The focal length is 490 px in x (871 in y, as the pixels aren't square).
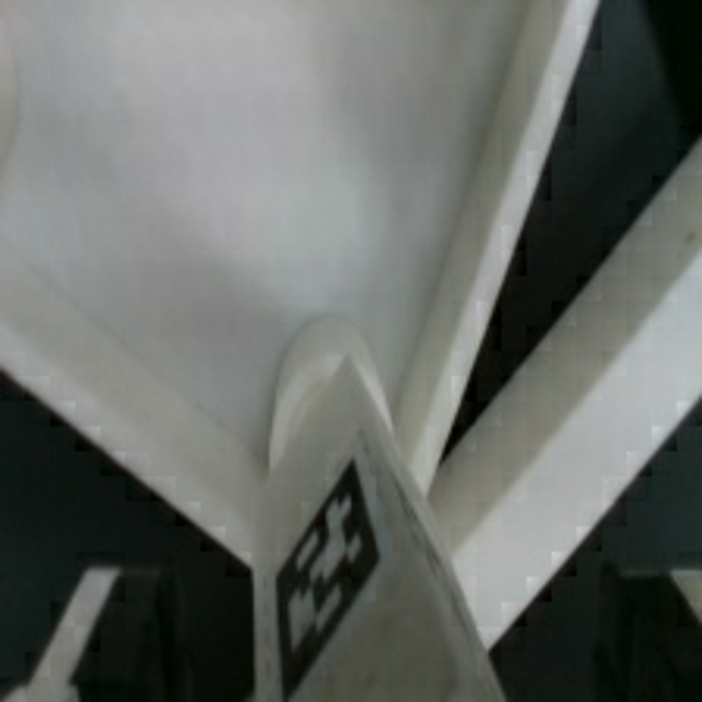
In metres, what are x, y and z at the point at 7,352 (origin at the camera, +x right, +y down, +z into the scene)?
(-0.097, 0.001, 0.138)

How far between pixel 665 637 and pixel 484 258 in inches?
3.15

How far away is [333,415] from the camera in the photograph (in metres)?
0.09

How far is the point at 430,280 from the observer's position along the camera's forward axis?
0.15m

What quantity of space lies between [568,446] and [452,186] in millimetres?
53

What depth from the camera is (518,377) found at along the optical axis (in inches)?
6.33

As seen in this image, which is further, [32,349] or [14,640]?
[14,640]

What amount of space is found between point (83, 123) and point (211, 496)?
6.9 centimetres

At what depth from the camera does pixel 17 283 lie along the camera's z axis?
14.1cm

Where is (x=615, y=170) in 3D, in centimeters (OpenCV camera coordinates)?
(8.2, -3.1, 15.7)

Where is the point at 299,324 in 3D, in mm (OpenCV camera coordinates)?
(-17, -4, 151)

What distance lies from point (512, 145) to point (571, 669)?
0.11 metres

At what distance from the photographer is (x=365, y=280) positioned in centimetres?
15.1

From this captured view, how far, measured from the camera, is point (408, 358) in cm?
15.5

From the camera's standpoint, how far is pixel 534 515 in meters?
0.14

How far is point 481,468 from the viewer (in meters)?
0.15

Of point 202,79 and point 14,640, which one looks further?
point 14,640

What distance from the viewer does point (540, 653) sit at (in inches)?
7.11

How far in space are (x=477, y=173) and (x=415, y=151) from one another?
0.77 inches

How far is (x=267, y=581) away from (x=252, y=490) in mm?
67
